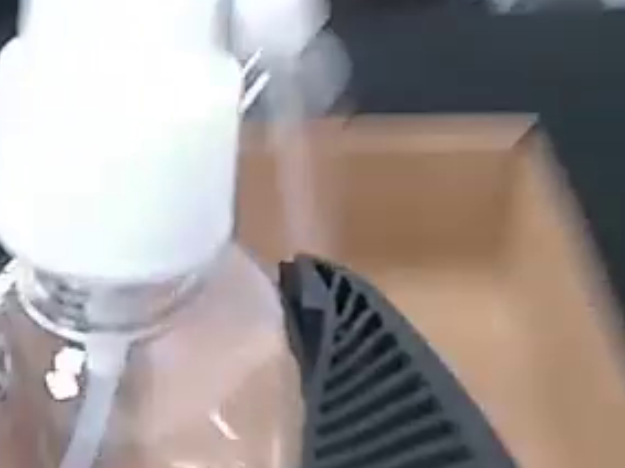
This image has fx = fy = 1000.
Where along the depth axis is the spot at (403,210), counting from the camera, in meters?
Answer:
roughly 0.33 meters
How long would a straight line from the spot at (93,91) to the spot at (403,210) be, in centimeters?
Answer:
roughly 25 centimeters
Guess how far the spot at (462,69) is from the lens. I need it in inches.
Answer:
roughly 16 inches
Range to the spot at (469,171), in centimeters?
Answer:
roughly 33 centimeters
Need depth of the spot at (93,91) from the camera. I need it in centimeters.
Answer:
roughly 9 centimeters
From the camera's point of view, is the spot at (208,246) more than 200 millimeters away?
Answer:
no
